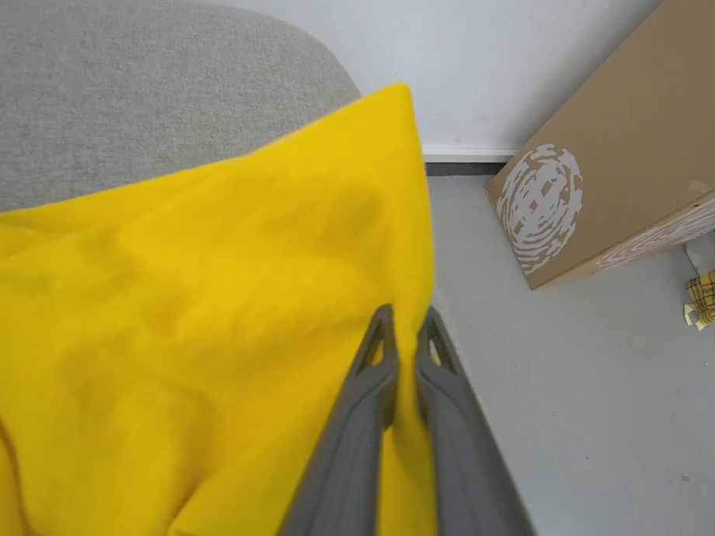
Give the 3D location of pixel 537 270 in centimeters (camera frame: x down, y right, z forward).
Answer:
(0.5, 33.3, 67.6)

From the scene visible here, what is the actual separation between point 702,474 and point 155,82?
3.238ft

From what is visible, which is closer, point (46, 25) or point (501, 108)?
point (46, 25)

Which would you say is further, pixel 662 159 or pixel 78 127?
pixel 662 159

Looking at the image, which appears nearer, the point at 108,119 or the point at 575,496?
the point at 108,119

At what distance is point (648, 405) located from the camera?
652 mm

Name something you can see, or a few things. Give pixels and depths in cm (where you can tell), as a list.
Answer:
- garment (147,299)
- floor (611,422): 62.3 cm

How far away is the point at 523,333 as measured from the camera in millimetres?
657

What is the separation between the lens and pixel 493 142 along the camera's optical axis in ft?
2.351

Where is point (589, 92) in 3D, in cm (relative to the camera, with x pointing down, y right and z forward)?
(-26.8, 35.1, 53.4)

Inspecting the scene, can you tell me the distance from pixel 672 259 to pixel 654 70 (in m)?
0.589

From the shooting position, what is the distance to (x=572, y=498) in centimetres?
55.7

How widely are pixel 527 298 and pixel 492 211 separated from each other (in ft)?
0.630

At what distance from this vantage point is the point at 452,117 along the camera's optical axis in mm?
617

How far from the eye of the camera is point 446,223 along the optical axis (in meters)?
0.722

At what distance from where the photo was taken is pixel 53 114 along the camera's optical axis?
0.204 metres

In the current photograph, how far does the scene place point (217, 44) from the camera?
27.0 centimetres

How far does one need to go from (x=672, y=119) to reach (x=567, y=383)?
445mm
